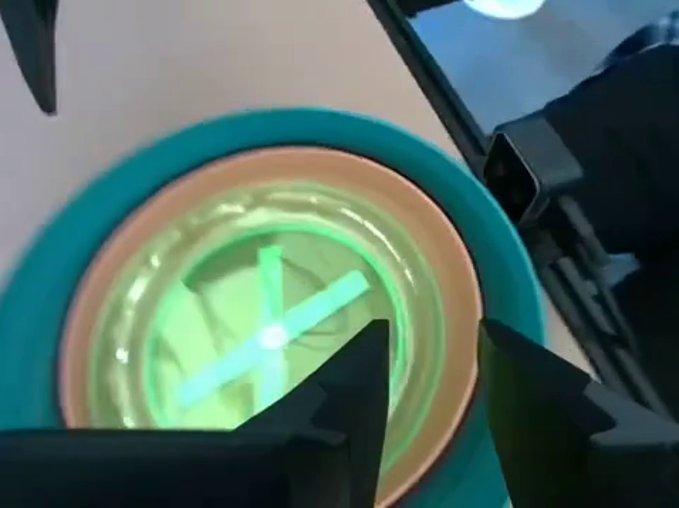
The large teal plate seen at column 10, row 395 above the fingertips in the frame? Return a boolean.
False

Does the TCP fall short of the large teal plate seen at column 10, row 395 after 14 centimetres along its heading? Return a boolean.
False

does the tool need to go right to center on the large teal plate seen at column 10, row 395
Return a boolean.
False

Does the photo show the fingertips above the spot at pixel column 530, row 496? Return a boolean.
True

